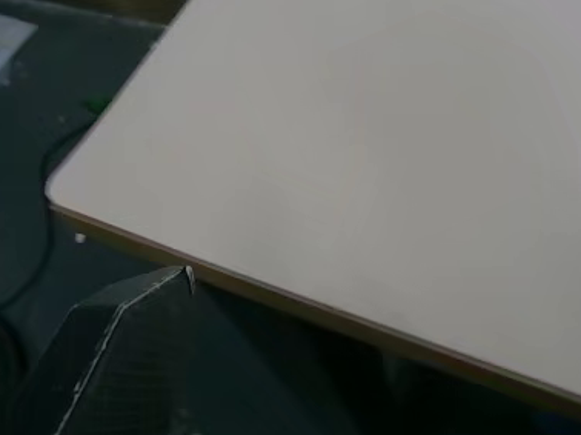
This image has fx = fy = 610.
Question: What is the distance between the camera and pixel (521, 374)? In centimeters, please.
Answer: About 16.7 cm.

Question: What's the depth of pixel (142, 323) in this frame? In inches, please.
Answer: About 3.1 in.

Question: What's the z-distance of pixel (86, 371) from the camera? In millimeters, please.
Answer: About 65 mm.

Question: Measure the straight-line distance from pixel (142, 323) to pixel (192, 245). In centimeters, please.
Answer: About 14.9 cm.

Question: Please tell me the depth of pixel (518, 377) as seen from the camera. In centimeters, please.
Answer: About 16.7 cm.

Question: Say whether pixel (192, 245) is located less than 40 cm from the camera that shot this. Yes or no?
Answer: Yes.

